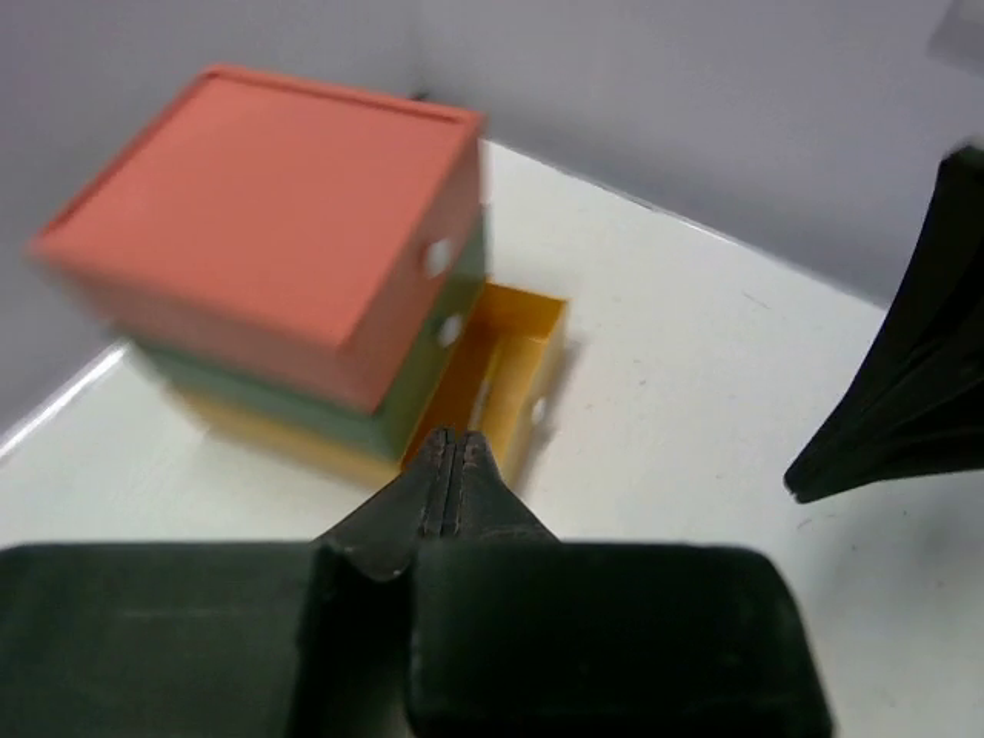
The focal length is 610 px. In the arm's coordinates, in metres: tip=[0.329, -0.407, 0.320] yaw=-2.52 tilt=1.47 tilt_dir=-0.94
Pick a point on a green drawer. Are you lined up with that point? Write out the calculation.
Green drawer: pixel (385, 431)
Going straight down, the gripper lands at: (489, 650)
Error right in the image ≈ -0.060 m
Error up in the image ≈ 0.102 m
Image right, in the arm's axes = (cos(yaw), sin(yaw)) = (cos(-2.52), sin(-2.52)) = (-0.813, -0.582)
Image up, in the arm's axes = (-sin(yaw), cos(yaw)) = (0.582, -0.813)
Move = error right * image right + error up * image up = -0.060 * (-0.813, -0.582) + 0.102 * (0.582, -0.813) = (0.108, -0.048) m
New position = tip + move = (0.329, -0.407) + (0.108, -0.048) = (0.437, -0.455) m
Length of the move = sqrt(0.108^2 + (-0.048)^2) = 0.118 m
Lined up (within 0.02 m)? 0.118 >= 0.02, so no
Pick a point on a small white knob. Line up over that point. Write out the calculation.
Small white knob: pixel (438, 254)
Going straight down, the gripper lands at: (489, 650)
Error right in the image ≈ -0.025 m
Error up in the image ≈ 0.181 m
Image right, in the arm's axes = (cos(yaw), sin(yaw)) = (cos(-2.52), sin(-2.52)) = (-0.813, -0.582)
Image up, in the arm's axes = (-sin(yaw), cos(yaw)) = (0.582, -0.813)
Move = error right * image right + error up * image up = -0.025 * (-0.813, -0.582) + 0.181 * (0.582, -0.813) = (0.126, -0.133) m
New position = tip + move = (0.329, -0.407) + (0.126, -0.133) = (0.455, -0.540) m
Length of the move = sqrt(0.126^2 + (-0.133)^2) = 0.183 m
Lined up before moving (within 0.02 m)? 0.183 >= 0.02, so no
